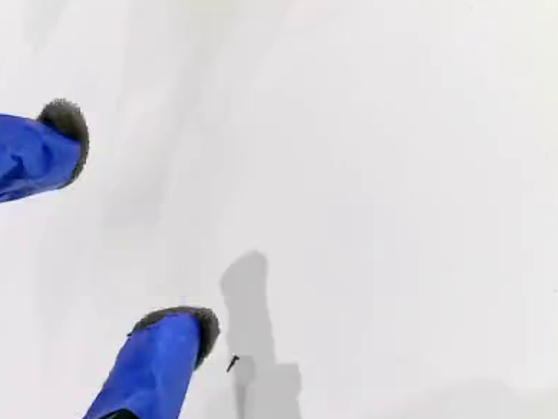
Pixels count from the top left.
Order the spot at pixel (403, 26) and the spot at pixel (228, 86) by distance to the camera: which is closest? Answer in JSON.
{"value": "spot at pixel (403, 26)"}
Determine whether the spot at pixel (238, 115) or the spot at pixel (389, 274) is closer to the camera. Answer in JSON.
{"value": "spot at pixel (389, 274)"}
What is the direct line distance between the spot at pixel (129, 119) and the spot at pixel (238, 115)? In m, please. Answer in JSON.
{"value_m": 0.068}
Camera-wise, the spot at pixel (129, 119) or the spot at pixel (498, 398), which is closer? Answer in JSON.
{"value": "spot at pixel (498, 398)"}
